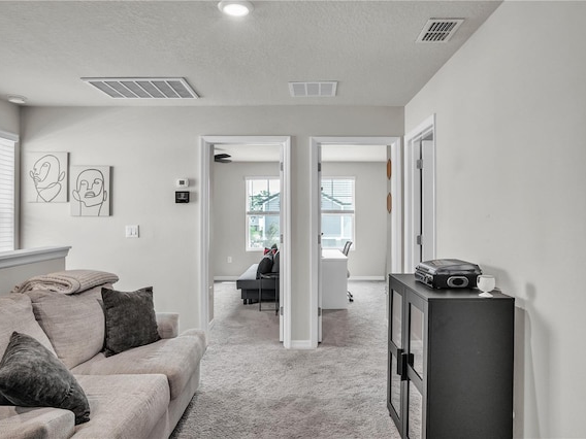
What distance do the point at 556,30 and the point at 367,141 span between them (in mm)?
2433

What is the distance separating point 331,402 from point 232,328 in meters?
2.19

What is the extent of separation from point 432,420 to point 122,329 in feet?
6.50

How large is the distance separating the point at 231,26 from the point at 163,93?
1.51m

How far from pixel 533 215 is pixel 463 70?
4.12ft

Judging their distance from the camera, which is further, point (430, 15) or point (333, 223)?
point (333, 223)

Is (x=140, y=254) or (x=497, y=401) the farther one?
(x=140, y=254)

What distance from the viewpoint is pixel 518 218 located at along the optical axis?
1875 millimetres

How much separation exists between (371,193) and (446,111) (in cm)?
552

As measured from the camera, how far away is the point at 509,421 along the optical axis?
1855 millimetres

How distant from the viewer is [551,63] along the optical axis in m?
1.63

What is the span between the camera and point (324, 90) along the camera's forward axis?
11.4 feet

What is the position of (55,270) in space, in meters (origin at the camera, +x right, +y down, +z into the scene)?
(-1.79, 0.39, 2.95)

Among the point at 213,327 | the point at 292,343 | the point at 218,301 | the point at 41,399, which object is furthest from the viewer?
the point at 218,301

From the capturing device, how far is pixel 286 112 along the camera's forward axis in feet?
13.2

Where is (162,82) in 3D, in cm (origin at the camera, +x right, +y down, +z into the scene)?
(-112, -117, 333)

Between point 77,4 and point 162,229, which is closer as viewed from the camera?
point 77,4

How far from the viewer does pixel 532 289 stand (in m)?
1.75

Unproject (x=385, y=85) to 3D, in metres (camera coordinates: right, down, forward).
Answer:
(0.81, -1.18, 3.33)

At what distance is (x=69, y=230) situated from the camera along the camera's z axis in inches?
162

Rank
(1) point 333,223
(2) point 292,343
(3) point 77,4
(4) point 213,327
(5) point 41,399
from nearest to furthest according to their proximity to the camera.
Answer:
(5) point 41,399, (3) point 77,4, (2) point 292,343, (4) point 213,327, (1) point 333,223

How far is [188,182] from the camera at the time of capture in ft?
13.3

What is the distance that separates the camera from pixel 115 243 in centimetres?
411
